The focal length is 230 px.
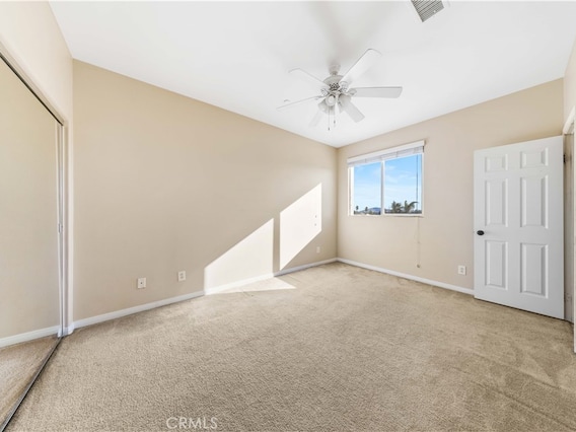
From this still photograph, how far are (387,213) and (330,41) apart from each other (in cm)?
310

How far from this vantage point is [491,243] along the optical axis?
2823 mm

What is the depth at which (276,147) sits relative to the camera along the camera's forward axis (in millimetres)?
3985

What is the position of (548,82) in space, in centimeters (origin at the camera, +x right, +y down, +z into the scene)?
(296, -152, 251)

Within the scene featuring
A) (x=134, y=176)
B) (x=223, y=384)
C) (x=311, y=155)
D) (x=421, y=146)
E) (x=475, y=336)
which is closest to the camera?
(x=223, y=384)

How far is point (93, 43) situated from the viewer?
206 cm

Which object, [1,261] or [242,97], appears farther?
[242,97]

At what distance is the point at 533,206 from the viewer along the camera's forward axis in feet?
8.31

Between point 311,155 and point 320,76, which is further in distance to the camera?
point 311,155

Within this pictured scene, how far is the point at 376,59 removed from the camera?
176cm

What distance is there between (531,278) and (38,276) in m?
4.76

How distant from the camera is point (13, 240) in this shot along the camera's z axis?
1.43 metres

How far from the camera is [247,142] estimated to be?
3.59 m

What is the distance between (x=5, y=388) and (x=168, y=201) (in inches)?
76.1

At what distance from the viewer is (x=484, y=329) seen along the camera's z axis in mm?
2199

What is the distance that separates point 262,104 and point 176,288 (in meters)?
2.71

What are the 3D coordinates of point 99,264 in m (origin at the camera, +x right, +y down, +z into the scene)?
(-1.99, 0.51, 2.43)

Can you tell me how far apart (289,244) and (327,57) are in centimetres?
297

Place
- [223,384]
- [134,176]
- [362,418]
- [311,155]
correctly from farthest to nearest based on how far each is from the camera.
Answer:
[311,155] > [134,176] > [223,384] > [362,418]

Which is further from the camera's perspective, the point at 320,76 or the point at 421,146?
the point at 421,146

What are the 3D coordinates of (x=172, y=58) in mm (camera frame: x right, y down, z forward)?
(-1126, -1548, 2234)

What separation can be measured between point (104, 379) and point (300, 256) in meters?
3.25

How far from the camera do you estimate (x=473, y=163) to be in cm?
305
